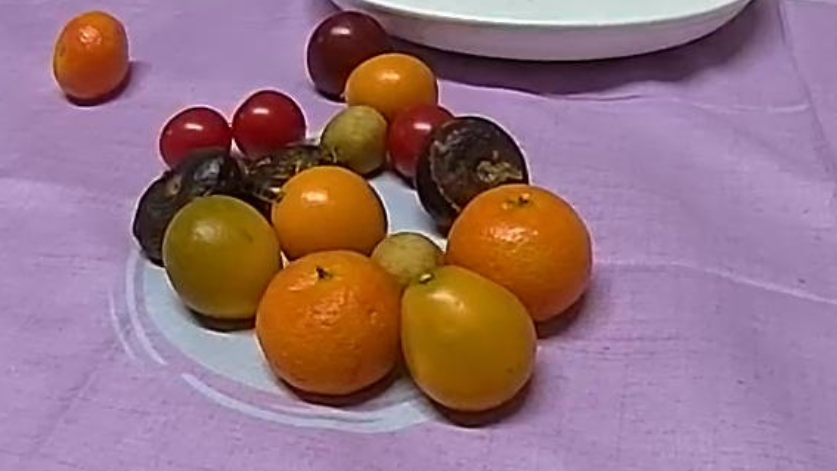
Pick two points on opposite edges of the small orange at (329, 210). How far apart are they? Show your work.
True span ≈ 3.7 cm
Opposite edges: (270, 213), (384, 208)
Span in the image = √((384 − 270)² + (213 − 208)²) = 114 px
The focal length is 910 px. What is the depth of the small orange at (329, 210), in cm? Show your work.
Depth = focal length × true span ÷ span in the image = 910 × 3.7 ÷ 114 = 29.5 cm
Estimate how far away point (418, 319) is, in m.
0.25
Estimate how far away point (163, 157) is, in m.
0.35
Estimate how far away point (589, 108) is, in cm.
39.6
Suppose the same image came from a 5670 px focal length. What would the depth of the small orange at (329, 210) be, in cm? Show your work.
Depth = focal length × true span ÷ span in the image = 5670 × 3.7 ÷ 114 = 184.0 cm
